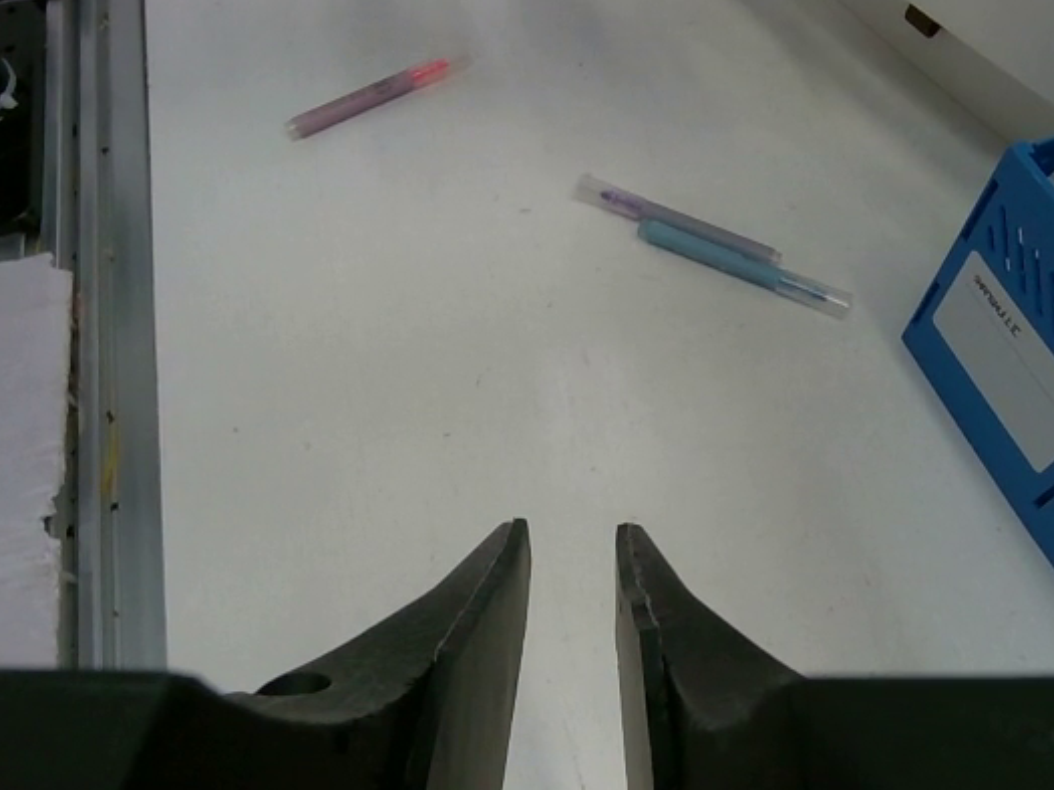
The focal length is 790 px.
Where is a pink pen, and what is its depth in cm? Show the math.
Position in the image: (427, 73)
Edges: (287, 132), (452, 62)
Size in the image = sqrt((452 - 287)^2 + (132 - 62)^2) = 179 px
Real size ≈ 11.0 cm
Distance = focal length * real size / size in the image = 790 * 11.0 / 179 = 48.5 cm
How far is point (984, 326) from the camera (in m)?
0.337
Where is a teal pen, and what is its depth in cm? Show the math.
Position in the image: (789, 284)
Edges: (639, 225), (849, 308)
Size in the image = sqrt((849 - 639)^2 + (308 - 225)^2) = 226 px
Real size ≈ 11.9 cm
Distance = focal length * real size / size in the image = 790 * 11.9 / 226 = 41.6 cm
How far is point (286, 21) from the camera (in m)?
0.514
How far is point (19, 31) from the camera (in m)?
0.507
